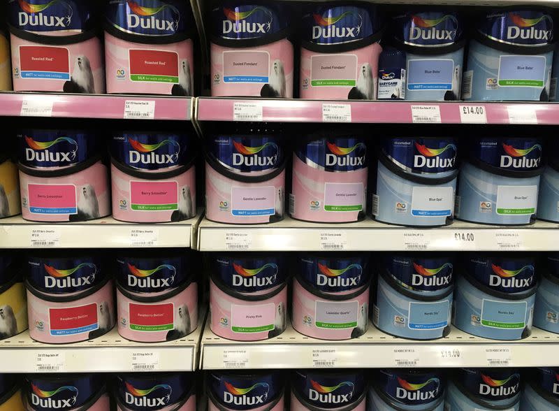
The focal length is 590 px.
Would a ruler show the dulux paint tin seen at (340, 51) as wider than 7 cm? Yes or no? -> yes
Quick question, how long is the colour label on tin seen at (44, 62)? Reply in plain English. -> The actual length of the colour label on tin seen at (44, 62) is close to 9.9 cm.
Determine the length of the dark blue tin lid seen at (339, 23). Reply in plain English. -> Lengthwise, the dark blue tin lid seen at (339, 23) comes in at around 15.6 cm.
